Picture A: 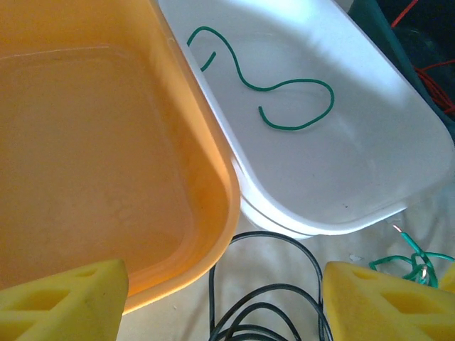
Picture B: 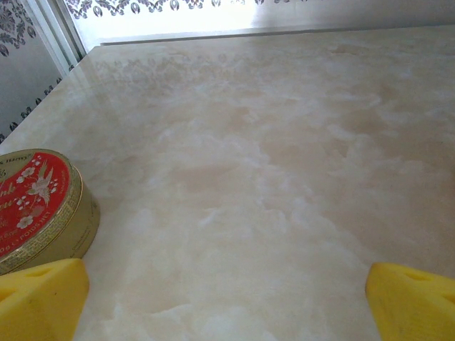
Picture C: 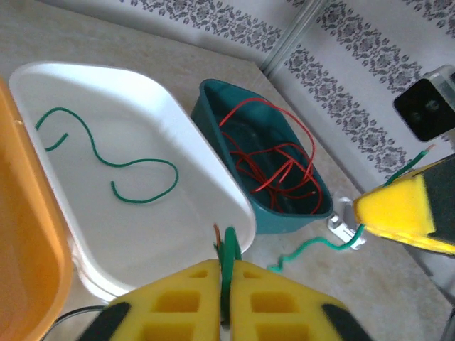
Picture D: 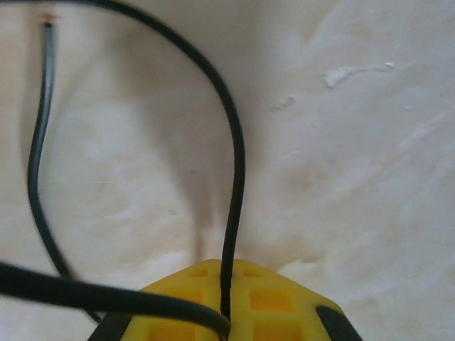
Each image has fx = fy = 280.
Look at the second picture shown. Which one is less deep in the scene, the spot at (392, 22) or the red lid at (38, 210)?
red lid at (38, 210)
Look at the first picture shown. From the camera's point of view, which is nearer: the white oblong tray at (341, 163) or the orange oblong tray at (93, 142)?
orange oblong tray
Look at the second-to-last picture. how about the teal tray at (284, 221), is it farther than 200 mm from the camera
Yes.
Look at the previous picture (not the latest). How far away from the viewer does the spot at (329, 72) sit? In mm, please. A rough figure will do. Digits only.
708
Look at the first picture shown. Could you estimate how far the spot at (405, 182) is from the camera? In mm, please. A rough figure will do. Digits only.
214
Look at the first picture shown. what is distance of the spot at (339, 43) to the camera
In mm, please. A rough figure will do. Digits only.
259
